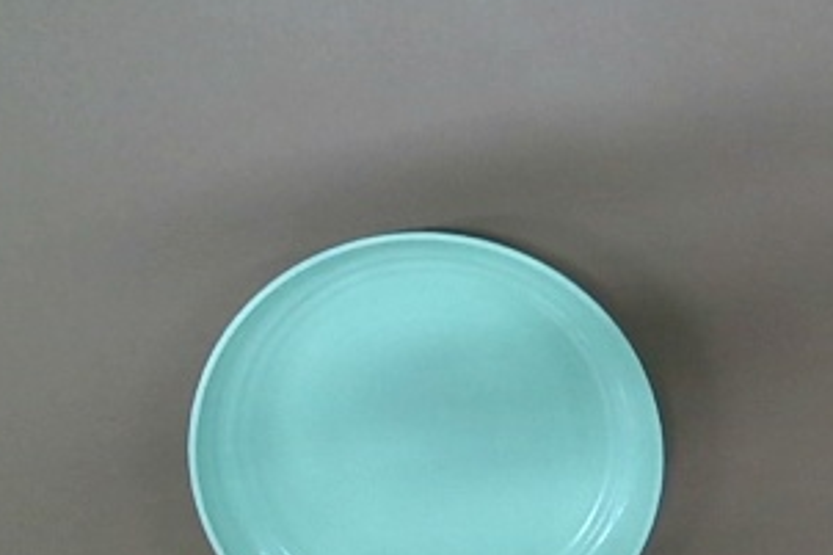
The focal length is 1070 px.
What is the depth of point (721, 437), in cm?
47.6
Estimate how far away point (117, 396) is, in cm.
47.0
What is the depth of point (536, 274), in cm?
43.9
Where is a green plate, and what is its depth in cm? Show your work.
Pixel: (426, 423)
Opposite edges: (191, 452), (660, 452)
Apparent size = 660 − 191 = 469 px
Physical size ≈ 19.8 cm
Distance = focal length × physical size / apparent size = 1070 × 19.8 / 469 = 45.2 cm
